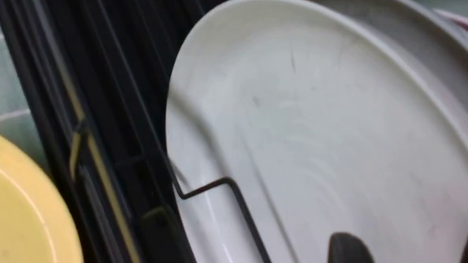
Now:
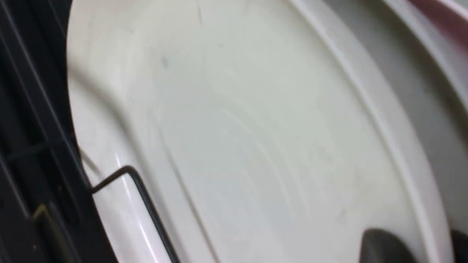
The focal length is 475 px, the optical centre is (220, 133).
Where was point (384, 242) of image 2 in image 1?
on the gripper
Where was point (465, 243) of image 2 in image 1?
on the gripper
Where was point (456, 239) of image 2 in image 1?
on the gripper
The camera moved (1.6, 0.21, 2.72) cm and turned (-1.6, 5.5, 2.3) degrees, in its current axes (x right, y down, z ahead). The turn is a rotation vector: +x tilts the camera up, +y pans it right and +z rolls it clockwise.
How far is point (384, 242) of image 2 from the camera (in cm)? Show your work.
Same point in image 1: it moves with the camera, so can't triangulate
Depth by eye ≈ 10.4 cm
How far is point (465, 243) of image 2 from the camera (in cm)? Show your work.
Same point in image 1: it moves with the camera, so can't triangulate
Depth by eye ≈ 10.3 cm
